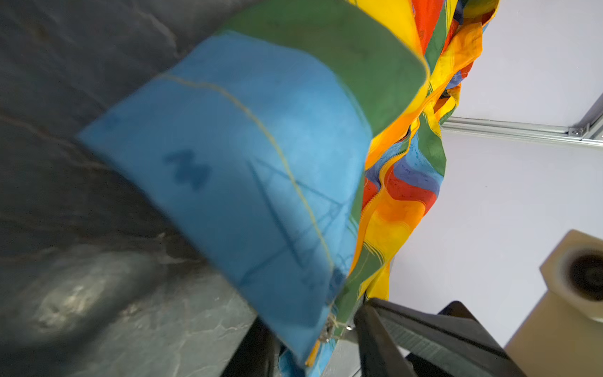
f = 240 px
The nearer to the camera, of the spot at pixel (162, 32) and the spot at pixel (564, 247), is the spot at pixel (162, 32).
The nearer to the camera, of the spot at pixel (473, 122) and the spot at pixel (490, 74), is the spot at pixel (490, 74).
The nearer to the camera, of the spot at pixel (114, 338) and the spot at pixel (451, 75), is the spot at pixel (114, 338).
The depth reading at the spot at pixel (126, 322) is 84 mm.
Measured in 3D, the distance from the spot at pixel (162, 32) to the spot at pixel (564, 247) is 193 mm.
